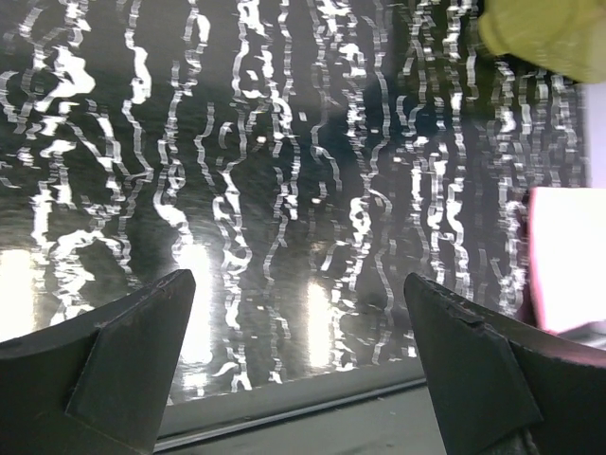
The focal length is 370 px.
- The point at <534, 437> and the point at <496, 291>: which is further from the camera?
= point at <496, 291>
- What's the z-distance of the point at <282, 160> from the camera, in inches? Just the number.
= 15.8
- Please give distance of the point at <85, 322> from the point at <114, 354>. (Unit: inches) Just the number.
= 0.4
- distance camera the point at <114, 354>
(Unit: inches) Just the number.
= 3.5
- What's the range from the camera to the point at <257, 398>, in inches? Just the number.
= 14.9
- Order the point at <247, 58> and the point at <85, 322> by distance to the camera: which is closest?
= point at <85, 322>
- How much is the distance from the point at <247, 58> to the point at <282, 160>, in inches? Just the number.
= 4.4
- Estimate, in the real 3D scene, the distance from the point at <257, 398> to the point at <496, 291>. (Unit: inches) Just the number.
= 16.0
